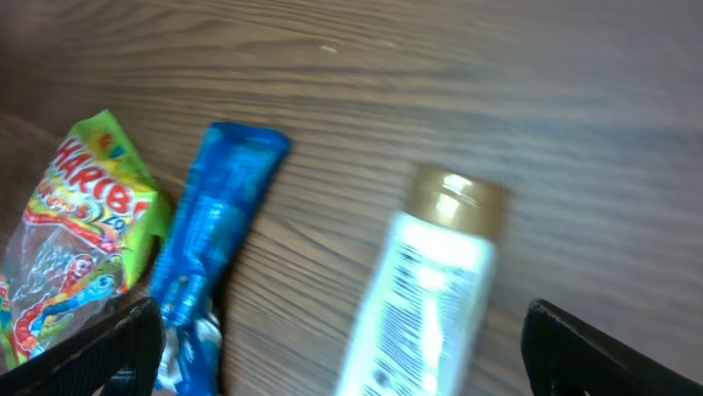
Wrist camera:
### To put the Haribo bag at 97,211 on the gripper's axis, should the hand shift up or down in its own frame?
Down.

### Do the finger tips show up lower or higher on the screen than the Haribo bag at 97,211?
Lower.

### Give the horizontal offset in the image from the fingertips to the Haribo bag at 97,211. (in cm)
16.5 cm left.

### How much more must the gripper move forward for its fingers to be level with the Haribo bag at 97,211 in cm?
15.9 cm.

